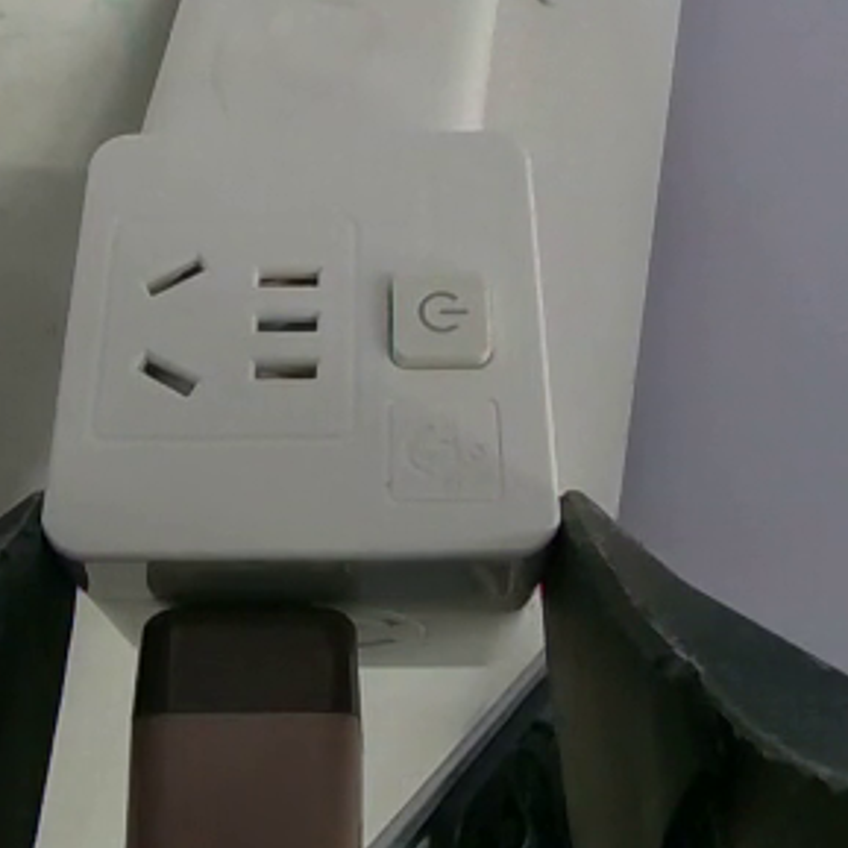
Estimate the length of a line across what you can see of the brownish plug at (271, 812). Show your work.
Physical size ≈ 2.5 cm
Edge pixels: (130, 812), (362, 812)
Apparent size = 362 − 130 = 232 px
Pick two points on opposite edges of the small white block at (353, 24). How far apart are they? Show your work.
Physical size ≈ 5.4 cm
Edge pixels: (174, 24), (494, 24)
Apparent size = 494 − 174 = 320 px
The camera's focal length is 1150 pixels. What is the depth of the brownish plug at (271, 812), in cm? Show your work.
Depth = focal length × physical size ÷ apparent size = 1150 × 2.5 ÷ 232 = 12.4 cm
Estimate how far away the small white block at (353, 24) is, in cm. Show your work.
Depth = focal length × physical size ÷ apparent size = 1150 × 5.4 ÷ 320 = 19.4 cm
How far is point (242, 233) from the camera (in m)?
0.146
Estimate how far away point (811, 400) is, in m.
0.736
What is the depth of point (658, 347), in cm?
76.8
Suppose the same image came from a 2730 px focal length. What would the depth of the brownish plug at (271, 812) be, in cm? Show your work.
Depth = focal length × physical size ÷ apparent size = 2730 × 2.5 ÷ 232 = 29.4 cm
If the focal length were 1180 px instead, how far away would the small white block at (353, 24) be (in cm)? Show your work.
Depth = focal length × physical size ÷ apparent size = 1180 × 5.4 ÷ 320 = 19.9 cm
